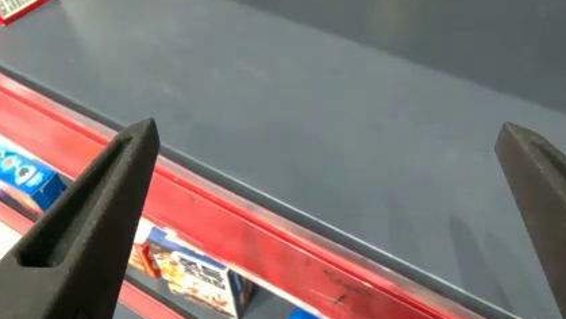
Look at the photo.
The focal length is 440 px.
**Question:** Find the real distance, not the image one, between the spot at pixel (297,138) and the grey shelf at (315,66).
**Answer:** Around 0.063 m.

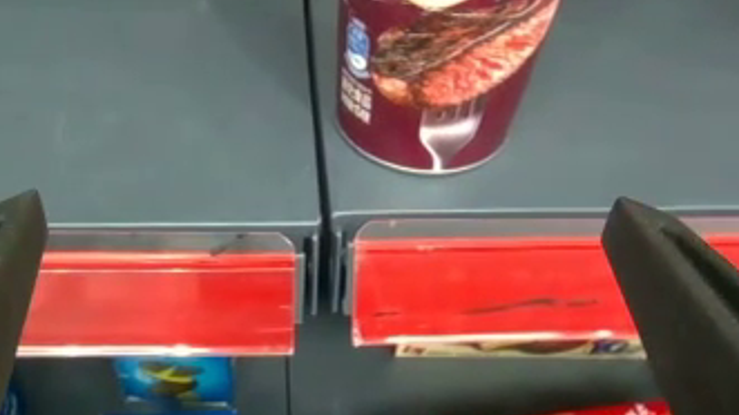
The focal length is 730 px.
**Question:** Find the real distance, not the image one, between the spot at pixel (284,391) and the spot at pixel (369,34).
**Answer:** Around 0.437 m.

